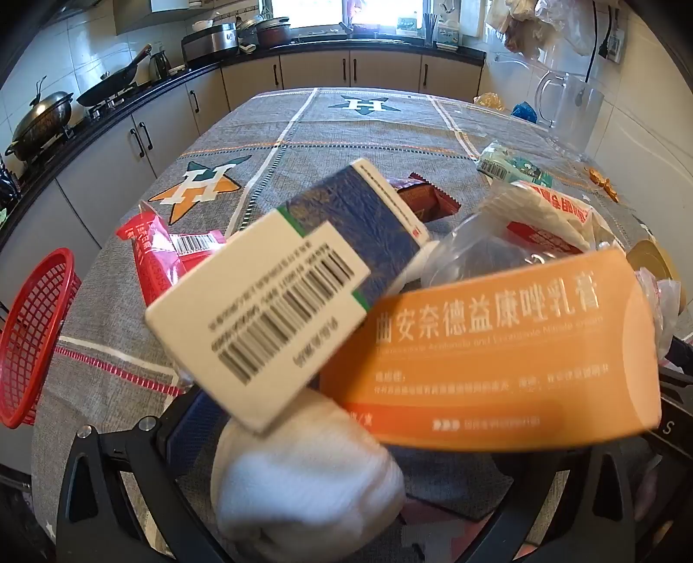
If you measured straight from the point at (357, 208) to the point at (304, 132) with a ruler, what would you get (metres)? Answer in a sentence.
The distance from the point at (357, 208) to the point at (304, 132) is 0.250 meters.

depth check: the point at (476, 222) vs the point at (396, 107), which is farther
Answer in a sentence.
Of the point at (476, 222) and the point at (396, 107), the more remote from the camera is the point at (396, 107).

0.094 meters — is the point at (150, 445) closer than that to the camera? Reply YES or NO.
YES

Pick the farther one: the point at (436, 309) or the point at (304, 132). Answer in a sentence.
Seen from the camera, of the point at (436, 309) and the point at (304, 132) the further one is the point at (304, 132).

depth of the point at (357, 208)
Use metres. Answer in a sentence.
Along the camera's viewing axis, the point at (357, 208) is 0.071 meters out.

